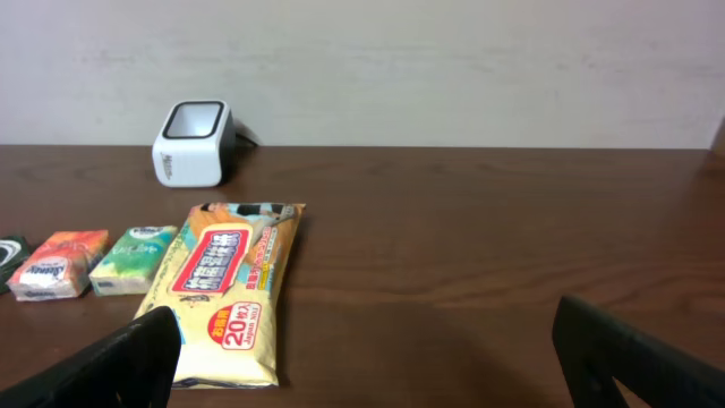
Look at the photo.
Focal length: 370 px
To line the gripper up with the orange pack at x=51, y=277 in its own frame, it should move 26.4 cm to the left and 11.6 cm down.
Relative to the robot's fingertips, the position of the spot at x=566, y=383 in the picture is lower.
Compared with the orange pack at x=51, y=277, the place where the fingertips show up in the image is lower.
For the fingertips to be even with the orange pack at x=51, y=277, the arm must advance 18.2 cm.
